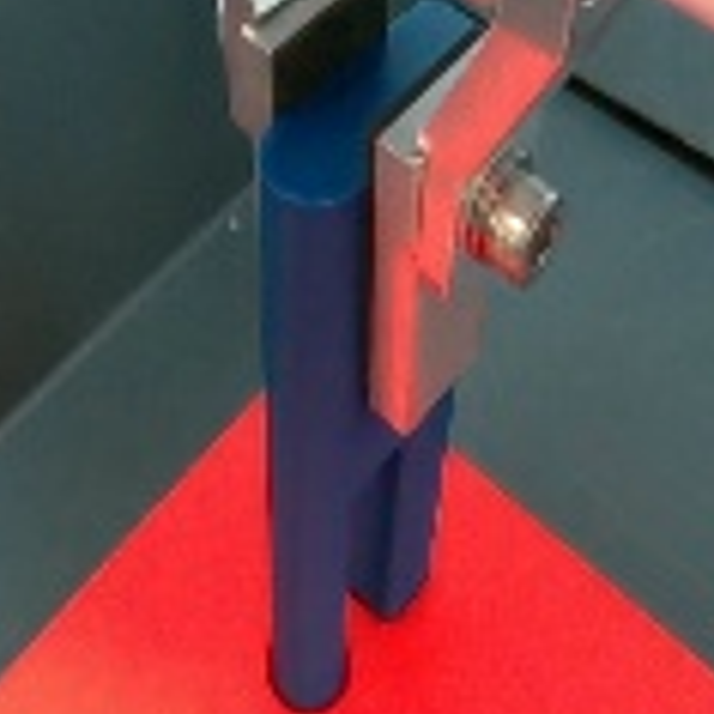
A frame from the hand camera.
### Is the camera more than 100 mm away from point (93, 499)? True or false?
true

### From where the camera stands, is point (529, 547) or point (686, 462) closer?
point (529, 547)

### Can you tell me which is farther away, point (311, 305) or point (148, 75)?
point (148, 75)

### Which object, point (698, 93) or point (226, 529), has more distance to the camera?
point (698, 93)

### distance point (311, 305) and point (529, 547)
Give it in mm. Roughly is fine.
around 100 mm

